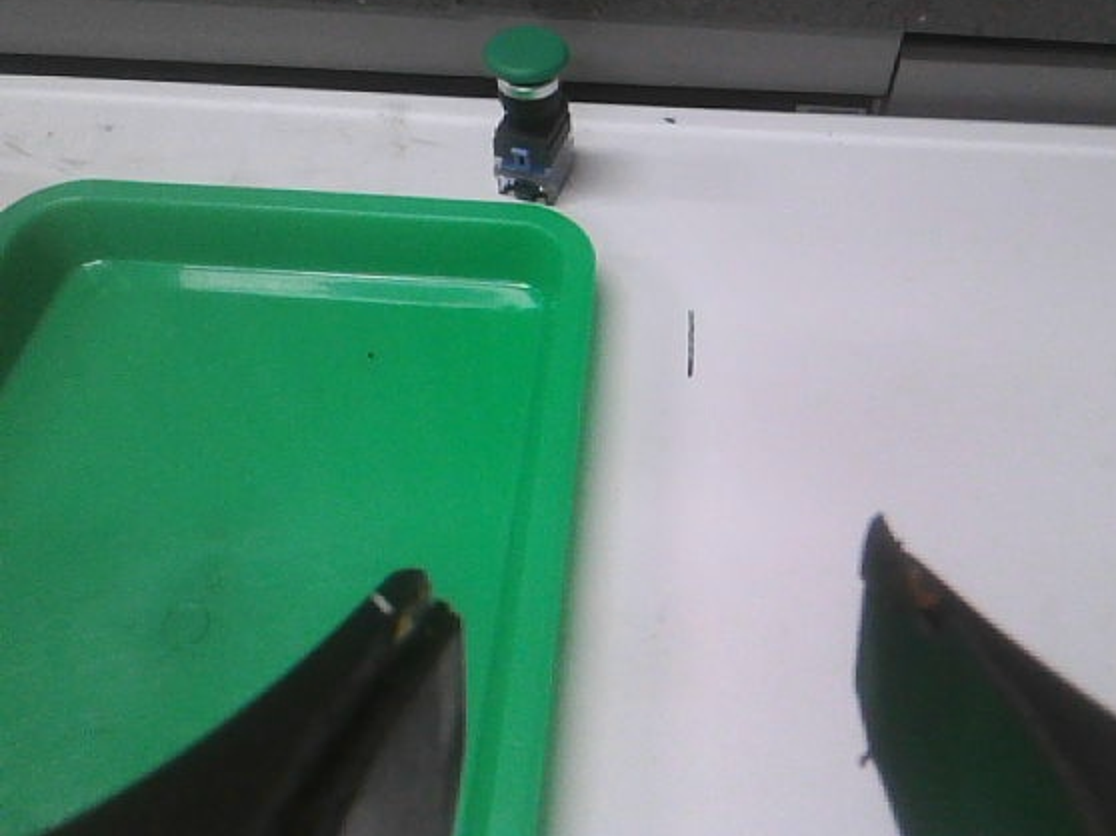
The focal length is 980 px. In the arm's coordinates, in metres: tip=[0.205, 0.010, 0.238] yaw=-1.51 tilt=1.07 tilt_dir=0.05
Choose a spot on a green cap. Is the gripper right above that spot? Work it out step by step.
Green cap: at (527, 53)
Where the gripper would land: below the picture
Offset right in the picture ≈ -0.049 m
Offset up in the picture ≈ 0.342 m
Picture right, in the arm's axes = (cos(yaw), sin(yaw)) = (cos(-1.51), sin(-1.51)) = (0.061, -0.998)
Picture up, in the arm's axes = (-sin(yaw), cos(yaw)) = (0.998, 0.061)
Move = offset right × picture right + offset up × picture up = -0.049 × (0.061, -0.998) + 0.342 × (0.998, 0.061) = (0.338, 0.070) m
Target = tip + move = (0.205, 0.010) + (0.338, 0.070) = (0.543, 0.080) m
Distance to move = √(0.338² + 0.070²) = 0.345 m
Lined up (within 0.02 m)? 0.345 ≥ 0.02, so no
